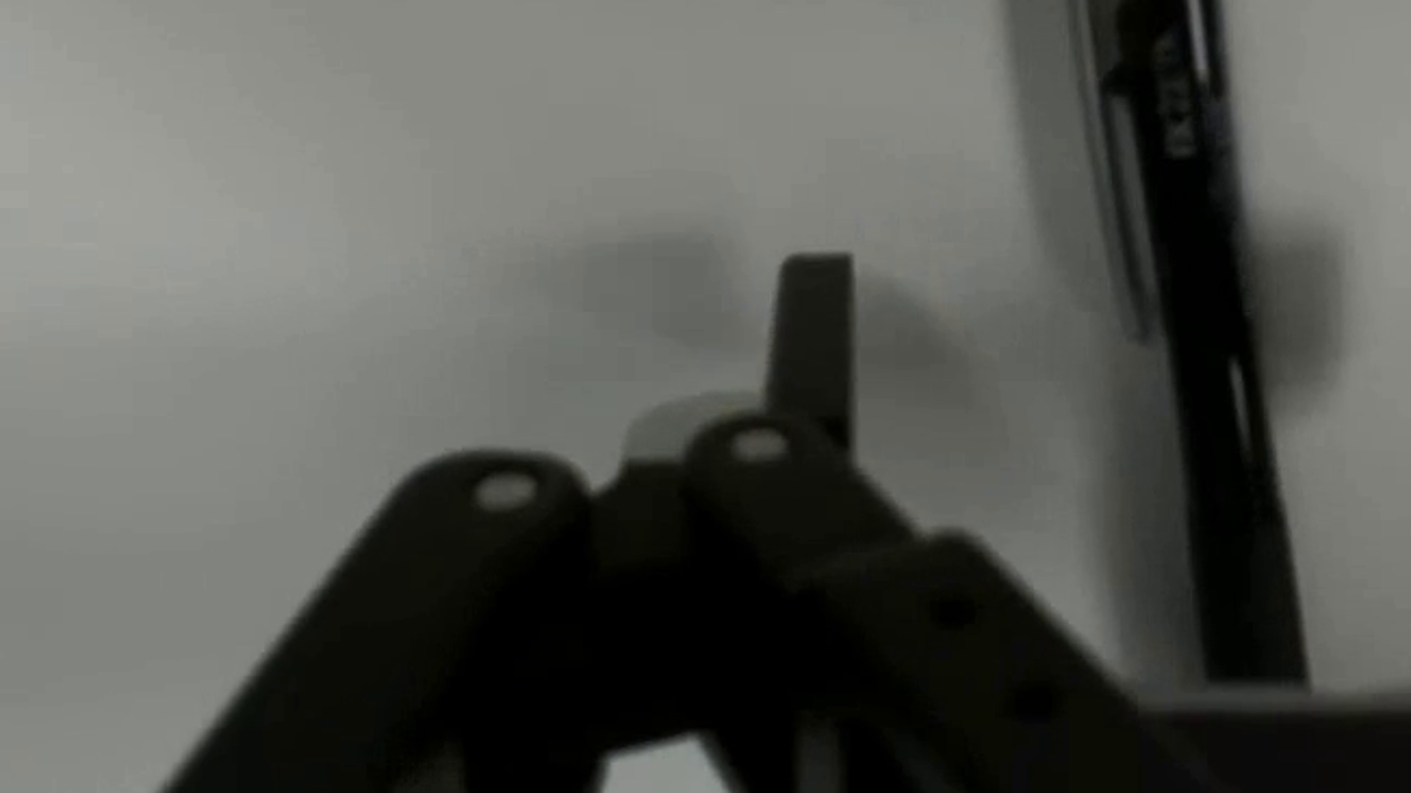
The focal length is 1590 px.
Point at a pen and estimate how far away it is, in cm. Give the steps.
Pixel: (1154, 98)
Edges: (1108, 244), (1242, 226)
Size in the image = √((1242 − 1108)² + (244 − 226)²) = 135 px
Real size ≈ 1.5 cm
Distance from the camera = focal length × real size / size in the image = 1590 × 1.5 / 135 = 17.7 cm
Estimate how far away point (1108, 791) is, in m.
0.08
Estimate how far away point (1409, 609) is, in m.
0.19
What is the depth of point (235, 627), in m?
0.19
